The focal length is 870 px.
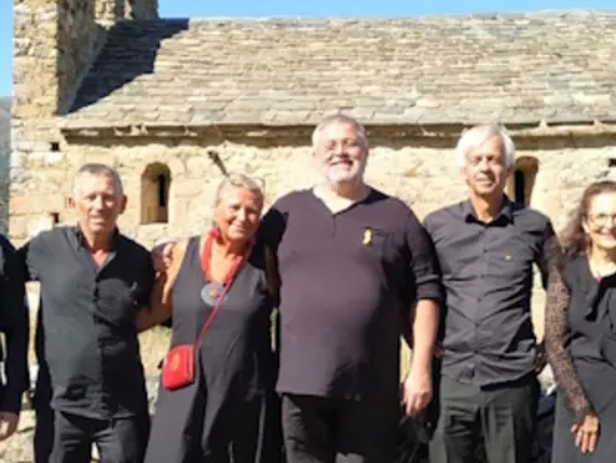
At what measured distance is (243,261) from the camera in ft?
13.2

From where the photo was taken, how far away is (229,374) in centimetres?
393

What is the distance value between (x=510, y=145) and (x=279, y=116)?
7.79 m

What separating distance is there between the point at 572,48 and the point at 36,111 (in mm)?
7720

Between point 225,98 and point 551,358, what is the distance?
8.96 metres

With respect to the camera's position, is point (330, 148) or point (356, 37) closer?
point (330, 148)

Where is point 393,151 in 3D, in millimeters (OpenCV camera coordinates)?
(1129, -1050, 11448)

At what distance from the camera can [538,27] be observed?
13.6m

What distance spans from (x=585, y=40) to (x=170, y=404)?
35.6ft

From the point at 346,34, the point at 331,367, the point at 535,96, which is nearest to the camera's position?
the point at 331,367

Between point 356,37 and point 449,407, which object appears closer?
point 449,407

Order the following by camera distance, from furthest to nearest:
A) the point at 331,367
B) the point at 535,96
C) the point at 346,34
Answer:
the point at 346,34 > the point at 535,96 > the point at 331,367

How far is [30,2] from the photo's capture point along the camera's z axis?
11.8 meters

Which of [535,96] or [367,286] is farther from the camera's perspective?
[535,96]

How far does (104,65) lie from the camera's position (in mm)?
13075

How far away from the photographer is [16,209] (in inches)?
466

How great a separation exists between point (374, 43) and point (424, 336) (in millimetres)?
10112

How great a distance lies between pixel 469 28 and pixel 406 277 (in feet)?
34.7

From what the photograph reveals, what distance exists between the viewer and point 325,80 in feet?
40.9

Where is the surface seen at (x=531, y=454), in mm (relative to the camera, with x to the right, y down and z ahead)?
(1011, 1011, 3915)

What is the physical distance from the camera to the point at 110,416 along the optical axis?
3952 millimetres

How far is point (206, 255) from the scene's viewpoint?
4106 millimetres

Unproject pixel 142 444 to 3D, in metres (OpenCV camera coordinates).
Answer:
(-0.76, 0.98, 4.05)
